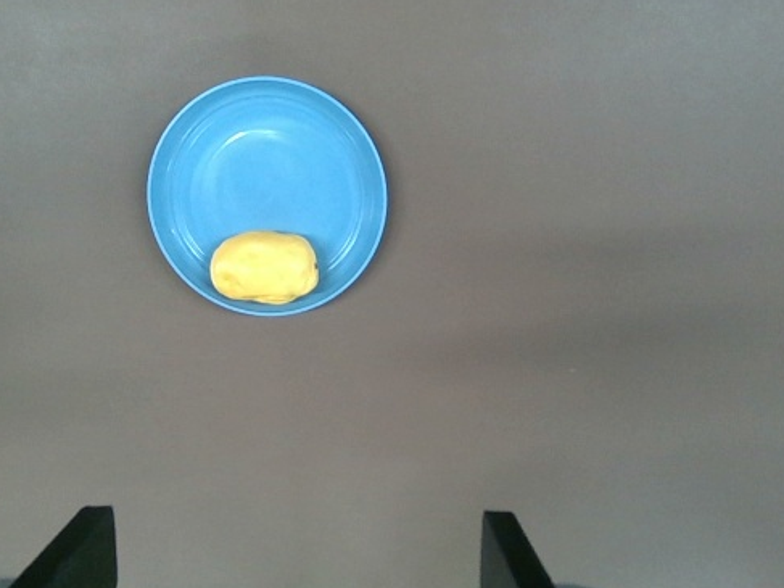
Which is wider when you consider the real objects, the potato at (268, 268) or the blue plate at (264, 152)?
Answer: the blue plate
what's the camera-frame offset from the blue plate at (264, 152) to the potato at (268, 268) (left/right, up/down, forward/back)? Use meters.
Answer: 0.01 m right, 0.10 m down, 0.02 m back
